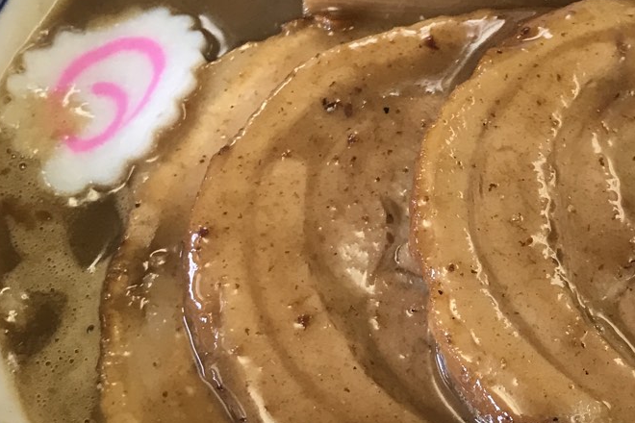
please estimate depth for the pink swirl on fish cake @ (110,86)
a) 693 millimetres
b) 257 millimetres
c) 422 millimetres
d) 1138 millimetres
b
